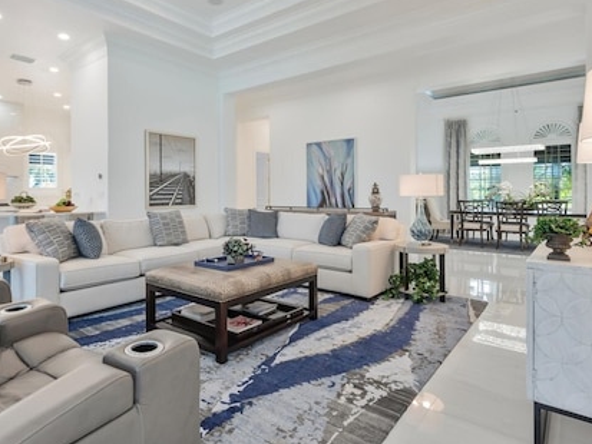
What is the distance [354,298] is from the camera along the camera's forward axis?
13.4 ft

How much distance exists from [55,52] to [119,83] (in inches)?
49.1

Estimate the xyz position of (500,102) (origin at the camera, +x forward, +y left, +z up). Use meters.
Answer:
(9.27, -4.57, 2.75)

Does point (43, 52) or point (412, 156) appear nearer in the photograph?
point (43, 52)

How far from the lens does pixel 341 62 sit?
5.43 metres

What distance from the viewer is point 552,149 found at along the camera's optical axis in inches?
367

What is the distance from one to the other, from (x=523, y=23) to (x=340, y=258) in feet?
11.1

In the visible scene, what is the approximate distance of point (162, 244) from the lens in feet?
14.4

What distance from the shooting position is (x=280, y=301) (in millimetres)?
3775

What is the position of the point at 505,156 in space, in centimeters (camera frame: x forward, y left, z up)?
(981, -487, 159)

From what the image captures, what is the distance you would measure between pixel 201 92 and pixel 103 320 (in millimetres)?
4349

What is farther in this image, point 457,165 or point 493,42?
point 457,165

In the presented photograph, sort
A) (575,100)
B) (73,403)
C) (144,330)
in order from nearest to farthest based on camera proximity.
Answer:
(73,403)
(144,330)
(575,100)

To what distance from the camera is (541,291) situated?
68.1 inches

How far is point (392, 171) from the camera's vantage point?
6.80m

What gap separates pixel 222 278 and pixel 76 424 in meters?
1.88

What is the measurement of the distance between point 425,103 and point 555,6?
18.9ft

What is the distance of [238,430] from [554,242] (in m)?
1.62

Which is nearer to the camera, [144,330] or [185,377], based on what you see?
[185,377]

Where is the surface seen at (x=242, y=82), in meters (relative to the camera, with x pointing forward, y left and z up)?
(6.38, 0.92, 2.37)

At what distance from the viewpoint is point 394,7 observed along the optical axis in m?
4.51

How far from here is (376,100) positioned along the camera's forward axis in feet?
22.6

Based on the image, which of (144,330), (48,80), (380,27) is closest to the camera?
(144,330)
